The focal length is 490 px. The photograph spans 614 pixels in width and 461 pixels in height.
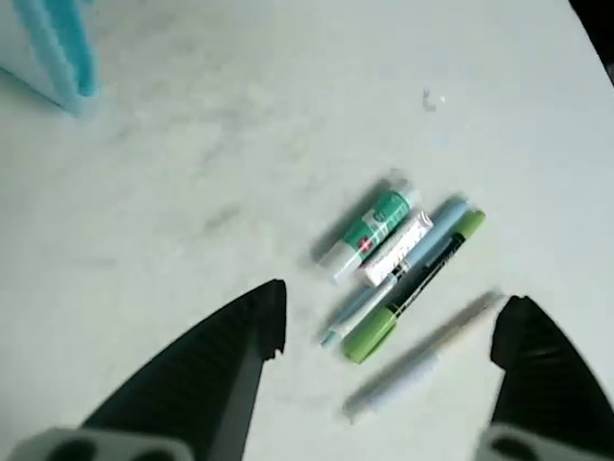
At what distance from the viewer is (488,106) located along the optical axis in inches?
14.55

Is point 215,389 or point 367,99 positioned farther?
point 367,99

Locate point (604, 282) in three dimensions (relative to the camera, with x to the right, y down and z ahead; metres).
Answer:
(0.242, 0.042, 0.409)

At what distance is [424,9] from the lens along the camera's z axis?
1.146ft

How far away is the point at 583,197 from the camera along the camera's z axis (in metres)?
0.403

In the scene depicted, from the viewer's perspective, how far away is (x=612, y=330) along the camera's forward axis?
1.350 ft

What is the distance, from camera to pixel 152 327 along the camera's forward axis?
0.279m

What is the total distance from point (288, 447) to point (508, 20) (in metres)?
0.343

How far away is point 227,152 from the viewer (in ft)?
0.972

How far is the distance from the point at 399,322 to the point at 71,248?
0.208 m

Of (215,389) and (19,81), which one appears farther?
(19,81)

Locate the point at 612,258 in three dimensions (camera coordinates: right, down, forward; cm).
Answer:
(25.1, 2.3, 41.3)

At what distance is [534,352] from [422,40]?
29.6cm

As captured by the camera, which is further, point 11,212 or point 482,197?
point 482,197

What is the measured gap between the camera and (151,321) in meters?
0.279

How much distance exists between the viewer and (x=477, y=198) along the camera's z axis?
1.196 feet

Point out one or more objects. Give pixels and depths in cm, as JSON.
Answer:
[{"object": "glue stick", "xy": [370, 232], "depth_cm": 31.2}, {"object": "white pen", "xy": [424, 356], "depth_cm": 34.5}, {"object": "green highlighter", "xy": [414, 285], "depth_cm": 33.5}]

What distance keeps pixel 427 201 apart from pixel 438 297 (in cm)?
6.8
